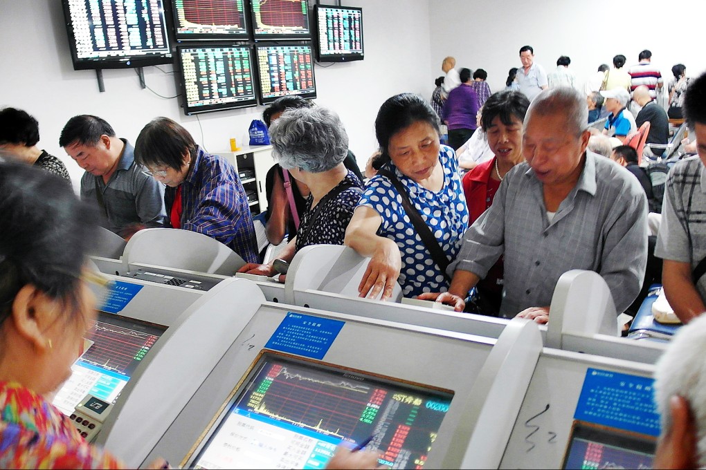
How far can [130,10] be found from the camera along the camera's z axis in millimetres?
4332

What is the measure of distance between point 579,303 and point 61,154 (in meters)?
4.22

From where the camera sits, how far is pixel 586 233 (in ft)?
4.69

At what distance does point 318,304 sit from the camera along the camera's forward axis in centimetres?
122

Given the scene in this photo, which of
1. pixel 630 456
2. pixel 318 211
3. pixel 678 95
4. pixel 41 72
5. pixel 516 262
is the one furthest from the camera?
pixel 678 95

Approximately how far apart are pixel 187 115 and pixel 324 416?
15.3ft

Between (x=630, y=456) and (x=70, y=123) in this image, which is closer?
(x=630, y=456)

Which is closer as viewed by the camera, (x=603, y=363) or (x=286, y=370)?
(x=603, y=363)

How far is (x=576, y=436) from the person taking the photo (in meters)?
0.78

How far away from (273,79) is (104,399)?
5.34 metres

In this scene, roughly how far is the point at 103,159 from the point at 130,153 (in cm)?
13

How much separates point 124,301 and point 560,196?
1271mm

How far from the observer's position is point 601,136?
3301 mm

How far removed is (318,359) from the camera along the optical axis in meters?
1.05

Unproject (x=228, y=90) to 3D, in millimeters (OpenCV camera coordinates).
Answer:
(-1334, -1549, 5426)

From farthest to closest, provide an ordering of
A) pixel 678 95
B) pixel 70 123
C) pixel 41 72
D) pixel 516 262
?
pixel 678 95, pixel 41 72, pixel 70 123, pixel 516 262

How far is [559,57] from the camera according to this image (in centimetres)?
905

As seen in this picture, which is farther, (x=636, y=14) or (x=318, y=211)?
(x=636, y=14)

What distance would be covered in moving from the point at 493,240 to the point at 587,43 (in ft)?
29.0

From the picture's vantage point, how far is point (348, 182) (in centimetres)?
199

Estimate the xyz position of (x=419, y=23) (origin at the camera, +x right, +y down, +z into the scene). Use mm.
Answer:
(1245, -3954, 9469)

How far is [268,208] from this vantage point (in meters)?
2.82

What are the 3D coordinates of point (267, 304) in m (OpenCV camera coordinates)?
(-0.21, 0.17, 1.23)
